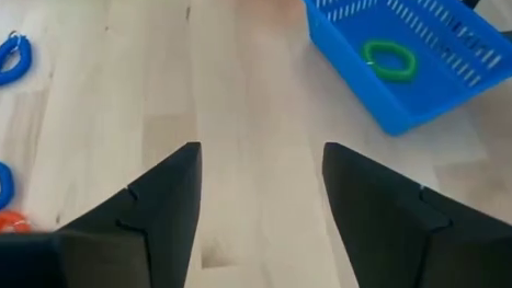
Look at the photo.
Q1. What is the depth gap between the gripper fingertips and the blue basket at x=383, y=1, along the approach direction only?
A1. 11.0 inches

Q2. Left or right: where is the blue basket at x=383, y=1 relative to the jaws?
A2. right

